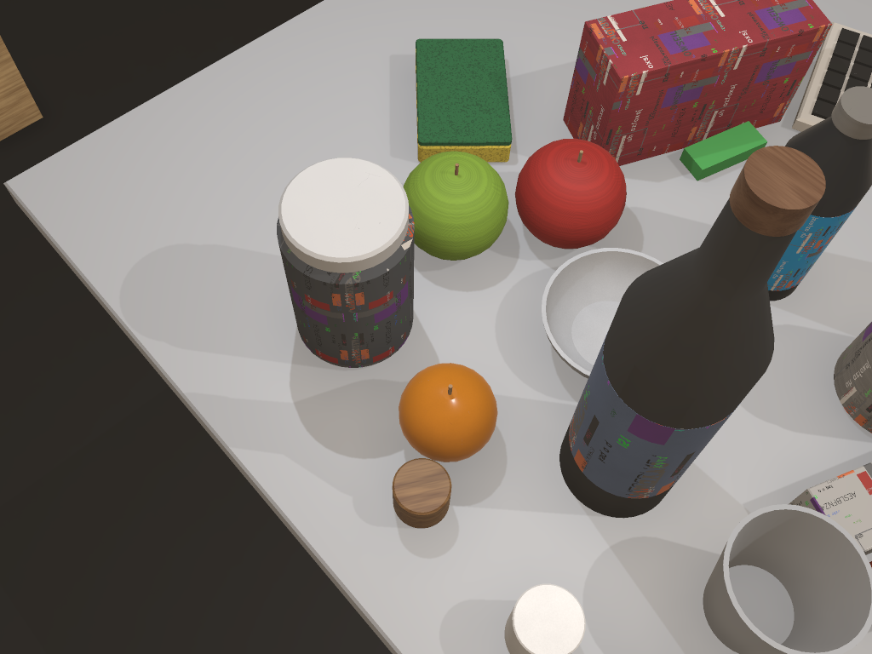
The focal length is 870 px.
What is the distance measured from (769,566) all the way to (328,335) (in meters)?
0.315

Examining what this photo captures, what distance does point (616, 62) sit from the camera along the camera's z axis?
62.1cm

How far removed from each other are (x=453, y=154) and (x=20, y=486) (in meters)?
1.028

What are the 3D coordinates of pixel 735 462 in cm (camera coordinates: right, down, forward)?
(20.2, 9.2, 58.9)

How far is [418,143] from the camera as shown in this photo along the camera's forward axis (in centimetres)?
68.7

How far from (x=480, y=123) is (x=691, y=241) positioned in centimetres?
18.9

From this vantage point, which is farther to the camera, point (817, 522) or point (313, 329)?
point (313, 329)

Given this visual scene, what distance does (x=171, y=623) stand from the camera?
124.2 centimetres

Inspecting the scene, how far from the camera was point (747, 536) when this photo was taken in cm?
51.1

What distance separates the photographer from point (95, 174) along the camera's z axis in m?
0.692

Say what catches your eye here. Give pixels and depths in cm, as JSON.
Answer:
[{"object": "bottle", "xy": [687, 344], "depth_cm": 39.0}, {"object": "jar", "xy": [348, 260], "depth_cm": 49.8}]

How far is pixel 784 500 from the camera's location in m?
0.577

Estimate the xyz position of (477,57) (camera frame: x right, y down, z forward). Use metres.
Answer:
(0.034, -0.225, 0.729)

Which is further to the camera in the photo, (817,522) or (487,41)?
(487,41)

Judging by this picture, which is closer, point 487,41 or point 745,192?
point 745,192

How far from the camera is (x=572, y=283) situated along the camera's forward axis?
2.078ft

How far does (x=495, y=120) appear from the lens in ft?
2.281

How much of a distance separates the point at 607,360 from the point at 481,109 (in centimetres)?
32.3
